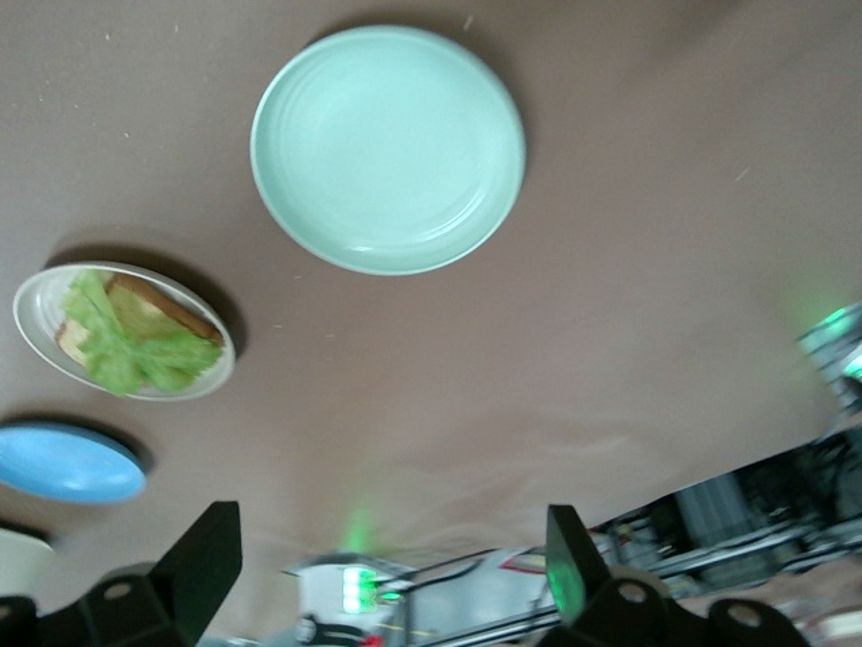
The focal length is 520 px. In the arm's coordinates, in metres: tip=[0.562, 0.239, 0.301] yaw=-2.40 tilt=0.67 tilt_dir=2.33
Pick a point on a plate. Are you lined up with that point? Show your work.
Plate: at (387, 135)
Spot straight below the gripper: (408, 113)
Error right in the picture ≈ -0.016 m
Error up in the picture ≈ -0.016 m
Picture right, in the arm's axes = (cos(yaw), sin(yaw)) = (cos(-2.40), sin(-2.40)) = (-0.737, -0.675)
Picture up, in the arm's axes = (-sin(yaw), cos(yaw)) = (0.675, -0.737)
Move = error right × picture right + error up × picture up = -0.016 × (-0.737, -0.675) + (-0.016) × (0.675, -0.737) = (0.001, 0.023) m
New position = tip + move = (0.562, 0.239) + (0.001, 0.023) = (0.563, 0.262) m
Length of the move = √(0.001² + 0.023²) = 0.023 m
Lined up (within 0.02 m)? 0.023 ≥ 0.02, so no
